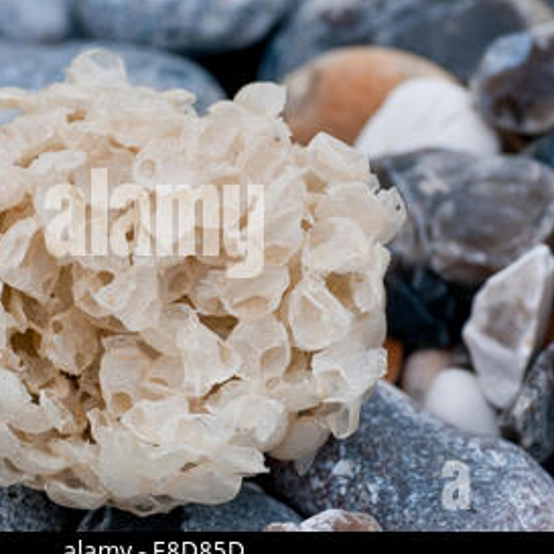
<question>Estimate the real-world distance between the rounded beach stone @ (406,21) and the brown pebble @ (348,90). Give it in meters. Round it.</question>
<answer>0.03 m.</answer>
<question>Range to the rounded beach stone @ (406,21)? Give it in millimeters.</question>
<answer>341 mm.</answer>
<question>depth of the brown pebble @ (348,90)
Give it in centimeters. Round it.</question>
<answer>32 cm.</answer>
